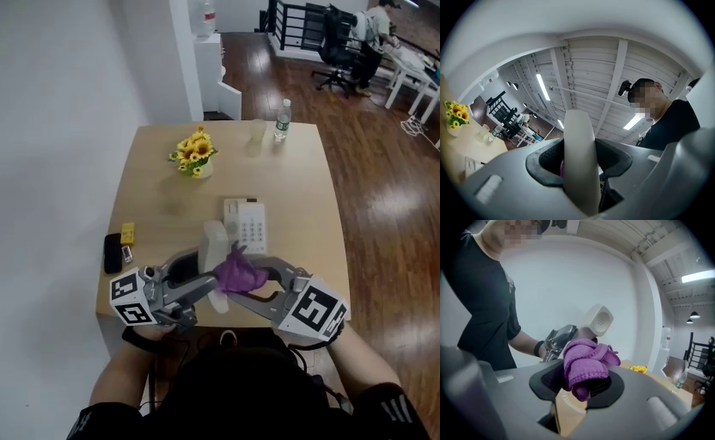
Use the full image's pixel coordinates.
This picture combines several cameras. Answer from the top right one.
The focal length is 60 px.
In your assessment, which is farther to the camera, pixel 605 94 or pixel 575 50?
pixel 605 94

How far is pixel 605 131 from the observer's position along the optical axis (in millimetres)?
3238

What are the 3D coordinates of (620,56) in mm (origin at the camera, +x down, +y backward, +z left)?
(-993, -899, -794)

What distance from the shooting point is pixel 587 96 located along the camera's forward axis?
2.30 meters

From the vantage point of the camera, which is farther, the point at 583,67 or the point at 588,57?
the point at 583,67

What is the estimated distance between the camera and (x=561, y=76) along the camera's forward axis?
6.094ft

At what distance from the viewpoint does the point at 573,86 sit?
7.456ft

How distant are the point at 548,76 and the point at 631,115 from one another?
11.687 ft

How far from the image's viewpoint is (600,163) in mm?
69

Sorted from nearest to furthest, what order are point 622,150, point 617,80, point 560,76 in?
point 622,150 < point 617,80 < point 560,76

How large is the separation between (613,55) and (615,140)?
415.6 centimetres

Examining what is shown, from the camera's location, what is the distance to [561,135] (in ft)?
16.88

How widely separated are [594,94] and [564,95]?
3.556ft

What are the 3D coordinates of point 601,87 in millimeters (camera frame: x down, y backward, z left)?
(-603, -1799, -688)

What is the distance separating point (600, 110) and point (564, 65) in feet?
6.67

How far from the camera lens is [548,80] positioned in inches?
106.27

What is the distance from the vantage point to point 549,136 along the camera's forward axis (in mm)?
4668
